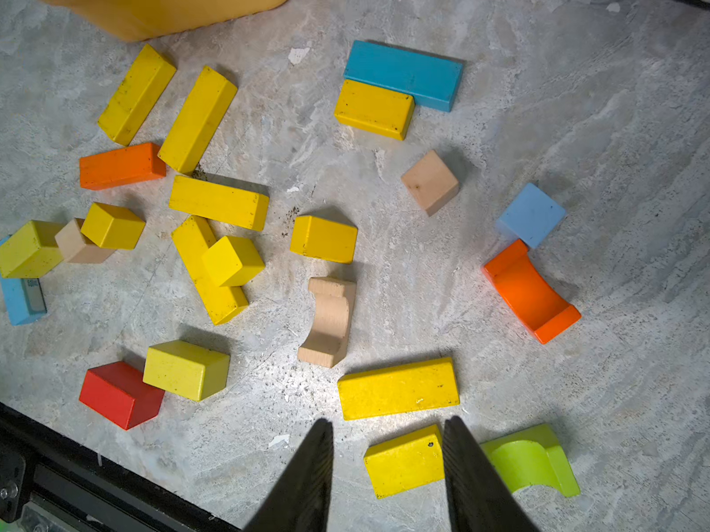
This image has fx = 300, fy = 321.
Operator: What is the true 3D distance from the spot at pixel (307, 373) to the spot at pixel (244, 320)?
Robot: 7.3 centimetres
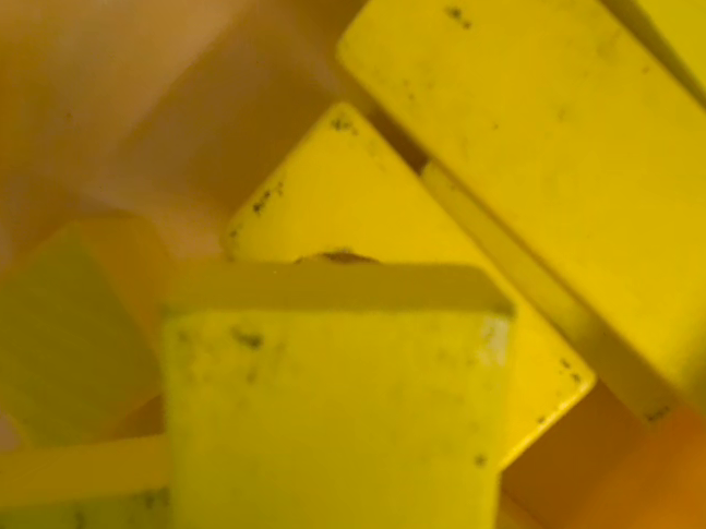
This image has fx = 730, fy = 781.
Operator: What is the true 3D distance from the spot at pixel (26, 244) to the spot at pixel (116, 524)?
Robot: 7.9 centimetres
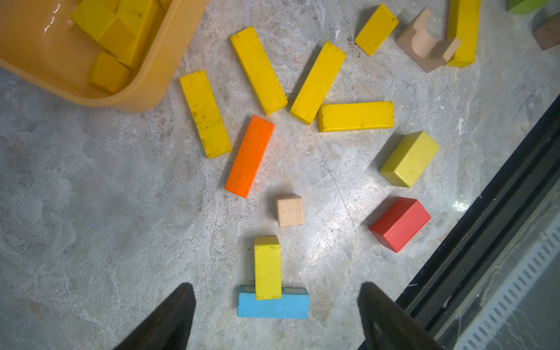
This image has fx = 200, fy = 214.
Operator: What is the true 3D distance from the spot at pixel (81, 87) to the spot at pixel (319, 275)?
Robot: 34.6 centimetres
